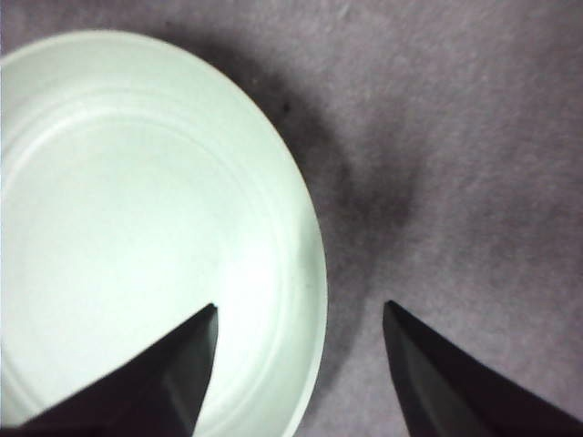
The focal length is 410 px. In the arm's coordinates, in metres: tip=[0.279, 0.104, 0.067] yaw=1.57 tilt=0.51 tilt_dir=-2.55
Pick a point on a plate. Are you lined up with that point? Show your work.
Plate: pixel (157, 202)
Spot straight below the gripper: (318, 305)
Gap right in the picture: about -0.076 m
Gap up in the picture: about 0.037 m
Picture right, in the arm's axes = (cos(yaw), sin(yaw)) = (cos(1.57), sin(1.57)) = (0.001, 1.000)
Picture up, in the arm's axes = (-sin(yaw), cos(yaw)) = (-1.000, 0.001)
Move = gap right * picture right + gap up * picture up = -0.076 * (0.001, 1.000) + 0.037 * (-1.000, 0.001) = (-0.037, -0.076) m
Goal = tip + move = (0.279, 0.104) + (-0.037, -0.076) = (0.242, 0.028) m
Distance to move = sqrt((-0.037)^2 + (-0.076)^2) = 0.085 m
Lined up (within 0.02 m)? 0.085 >= 0.02, so no
